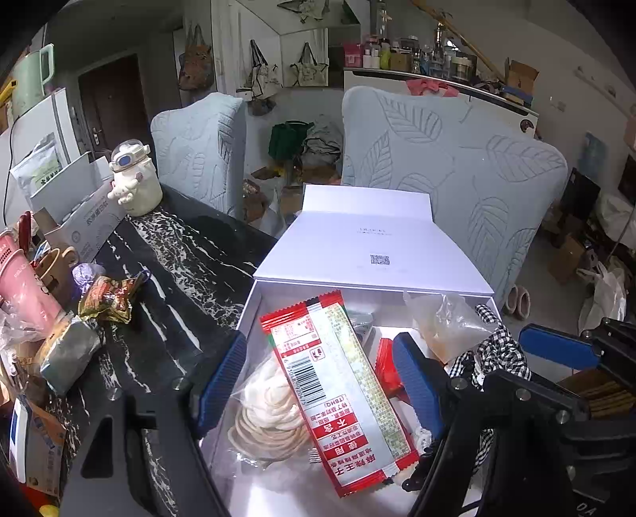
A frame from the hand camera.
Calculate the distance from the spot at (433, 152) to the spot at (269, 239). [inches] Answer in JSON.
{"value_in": 12.8}
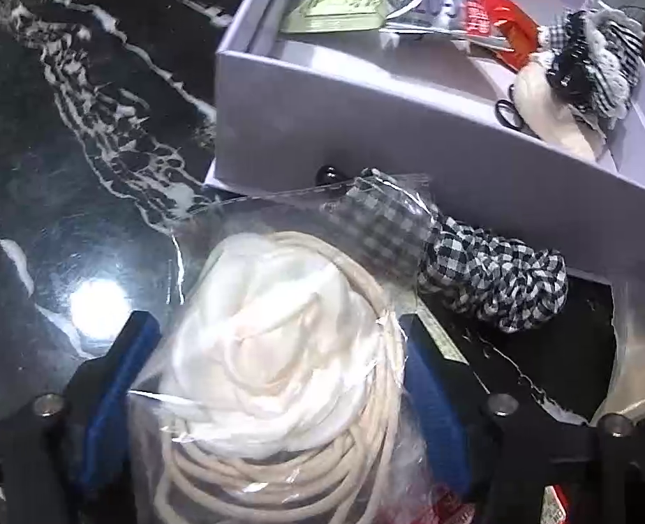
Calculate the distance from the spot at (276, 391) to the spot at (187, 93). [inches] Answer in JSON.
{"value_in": 5.3}
